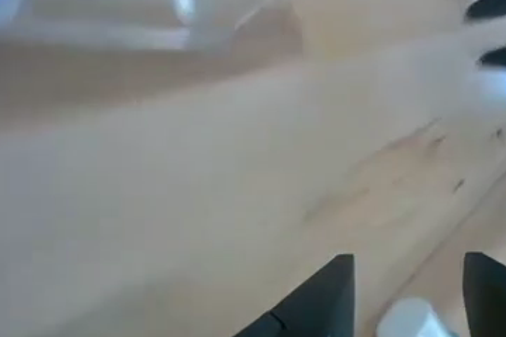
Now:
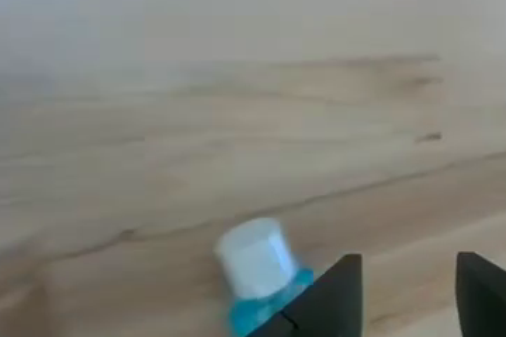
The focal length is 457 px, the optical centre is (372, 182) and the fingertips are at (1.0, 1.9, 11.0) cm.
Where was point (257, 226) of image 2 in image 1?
[409, 309]
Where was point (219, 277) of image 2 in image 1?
out of view
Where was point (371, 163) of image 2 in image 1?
[437, 222]
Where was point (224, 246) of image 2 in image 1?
[383, 333]
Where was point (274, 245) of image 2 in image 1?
[432, 323]
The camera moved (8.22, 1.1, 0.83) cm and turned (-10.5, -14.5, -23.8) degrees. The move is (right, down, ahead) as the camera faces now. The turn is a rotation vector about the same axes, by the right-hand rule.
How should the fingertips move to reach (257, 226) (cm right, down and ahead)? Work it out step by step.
Match in image 1: (409, 309)
Lens distortion: small
With the camera's turn undone = (409, 309) rotated by (10.5, 14.5, 23.8) degrees = (485, 255)
Shift in x = 485 - 257 = 228 px
Pixels from centre = 485 - 372 = 113 px
Depth = (focal length * move right - pixels from centre * move ahead) / shift = (457 * 8.22 - 113 * 0.83) / 228 = (3756.54 - 93.79) / 228 = 3662.75 / 228 = 16.1 cm
Right of the camera = (x - centre x) * depth / focal length = (257 - 372) * 16.1 / 457 = -4.1 cm
Down from the camera = (y - centre y) * depth / focal length = (226 - 182) * 16.1 / 457 = 1.6 cm
From the fingertips = (right, down, depth) - fingertips = (-4.1, 1.6, 16.1) - (1.0, 1.9, 11.0) = (-5.1, -0.3, 5.1) cm
Would closing now pinch that exact spot? no
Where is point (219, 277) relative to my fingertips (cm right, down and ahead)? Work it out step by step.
Match in image 1: out of view, so can't triangulate
Depth by eye: about 17.0 cm
Right of the camera = (x - centre x) * depth / focal length = (219 - 372) * 17.0 / 457 = -5.7 cm
Down from the camera = (y - centre y) * depth / focal length = (277 - 182) * 17.0 / 457 = 3.5 cm
From the fingertips = (right, down, depth) - fingertips = (-5.7, 3.5, 17.0) - (1.0, 1.9, 11.0) = (-6.7, 1.6, 6.0) cm
Would closing now pinch that exact spot? no
